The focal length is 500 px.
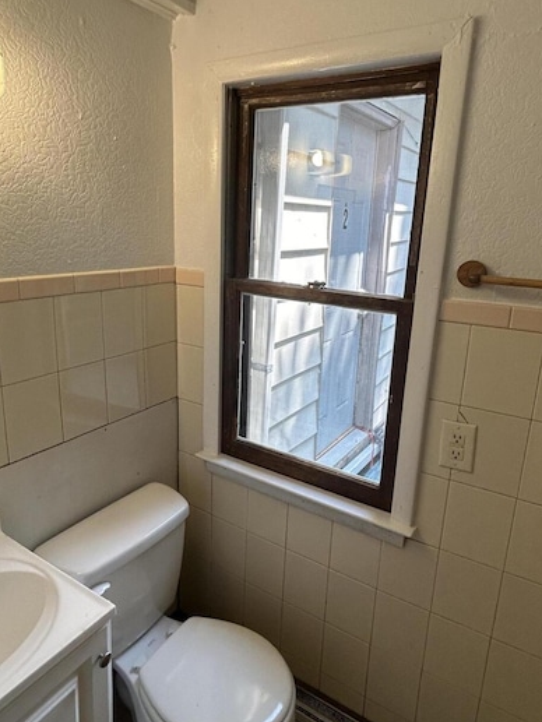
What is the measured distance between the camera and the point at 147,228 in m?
1.47

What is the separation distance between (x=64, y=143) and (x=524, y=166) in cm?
107

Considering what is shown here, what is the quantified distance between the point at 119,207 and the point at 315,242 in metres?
0.57

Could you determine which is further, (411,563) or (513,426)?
(411,563)

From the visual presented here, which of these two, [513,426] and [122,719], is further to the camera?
[122,719]

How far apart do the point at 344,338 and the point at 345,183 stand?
17.3 inches

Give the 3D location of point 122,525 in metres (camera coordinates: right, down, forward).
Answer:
(-0.42, 0.46, 1.40)

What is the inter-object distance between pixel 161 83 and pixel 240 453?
45.5 inches

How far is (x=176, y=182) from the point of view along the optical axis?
1.52m

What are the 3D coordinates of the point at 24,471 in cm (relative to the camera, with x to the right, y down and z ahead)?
(-63, 28, 126)

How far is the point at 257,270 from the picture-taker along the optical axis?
1.53 metres

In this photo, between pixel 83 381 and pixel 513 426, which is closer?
pixel 513 426

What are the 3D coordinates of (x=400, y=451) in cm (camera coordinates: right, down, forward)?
(33, 23, 129)

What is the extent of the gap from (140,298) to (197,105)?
0.60m

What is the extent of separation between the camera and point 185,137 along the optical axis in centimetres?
148

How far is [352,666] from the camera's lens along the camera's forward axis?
1.55 m

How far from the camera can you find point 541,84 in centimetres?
99

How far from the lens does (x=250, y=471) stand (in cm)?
158

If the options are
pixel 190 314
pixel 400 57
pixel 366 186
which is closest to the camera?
pixel 400 57

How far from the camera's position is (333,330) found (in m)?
1.49

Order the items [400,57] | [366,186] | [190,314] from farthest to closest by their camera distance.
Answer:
[190,314] > [366,186] > [400,57]

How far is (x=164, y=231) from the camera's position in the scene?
1.53 meters

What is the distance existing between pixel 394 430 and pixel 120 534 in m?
0.79
